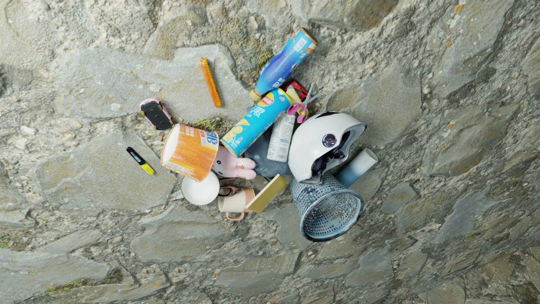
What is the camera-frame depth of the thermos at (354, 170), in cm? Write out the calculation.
Edge pixels: (340, 182), (373, 152)
Real span parallel to the image plane ≈ 16.2 cm
Span in the image = √((373 - 340)² + (182 - 152)²) = 45 px
Focal length ≈ 390 px
Distance = focal length × real span / span in the image = 390 × 16.2 / 45 = 140.4 cm
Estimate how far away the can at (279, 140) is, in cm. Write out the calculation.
Edge pixels: (285, 112), (275, 161)
Real span parallel to the image plane ≈ 14.3 cm
Span in the image = √((285 - 275)² + (161 - 112)²) = 50 px
Distance = focal length × real span / span in the image = 390 × 14.3 / 50 = 111.5 cm
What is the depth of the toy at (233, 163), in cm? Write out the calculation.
Edge pixels: (215, 158), (255, 176)
Real span parallel to the image plane ≈ 13.2 cm
Span in the image = √((255 - 215)² + (176 - 158)²) = 44 px
Distance = focal length × real span / span in the image = 390 × 13.2 / 44 = 117.0 cm
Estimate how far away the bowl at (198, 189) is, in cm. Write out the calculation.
Edge pixels: (181, 188), (219, 188)
Real span parallel to the image plane ≈ 11.8 cm
Span in the image = 219 - 181 = 38 px
Distance = focal length × real span / span in the image = 390 × 11.8 / 38 = 121.1 cm
